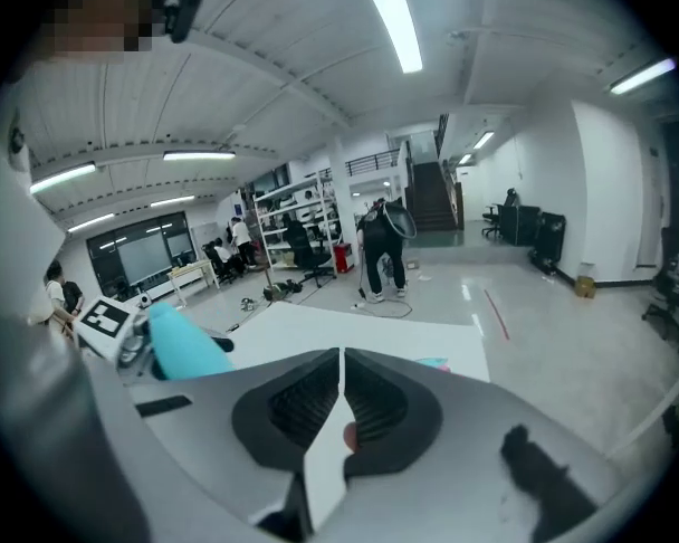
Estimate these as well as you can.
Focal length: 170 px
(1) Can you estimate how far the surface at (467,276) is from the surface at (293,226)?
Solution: 3.12 meters
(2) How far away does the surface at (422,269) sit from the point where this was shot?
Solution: 2.81 meters
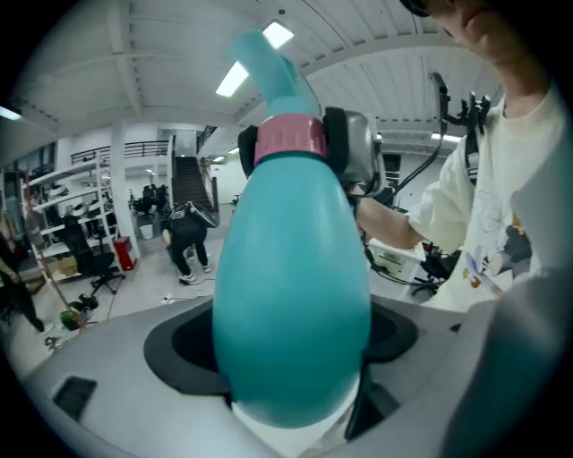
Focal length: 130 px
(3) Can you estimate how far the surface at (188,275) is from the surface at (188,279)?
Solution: 0.10 meters
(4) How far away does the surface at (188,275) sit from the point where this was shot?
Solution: 1.79 meters
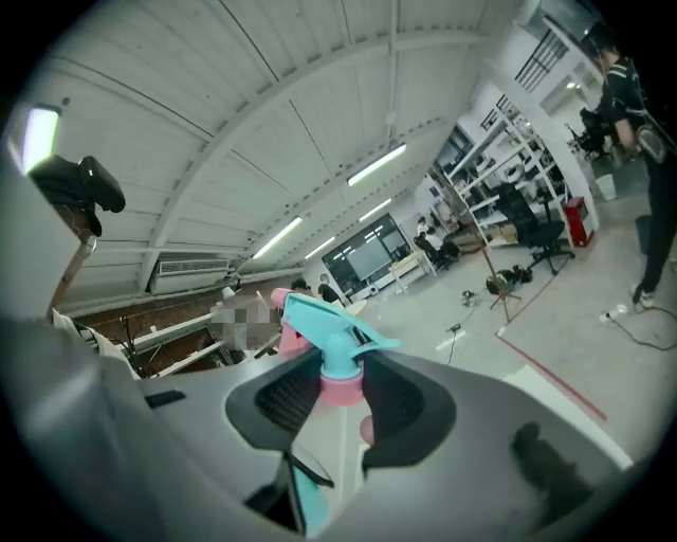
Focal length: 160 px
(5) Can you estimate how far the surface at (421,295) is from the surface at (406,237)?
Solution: 3.10 meters
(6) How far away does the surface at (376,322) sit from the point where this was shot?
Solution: 3.83 meters
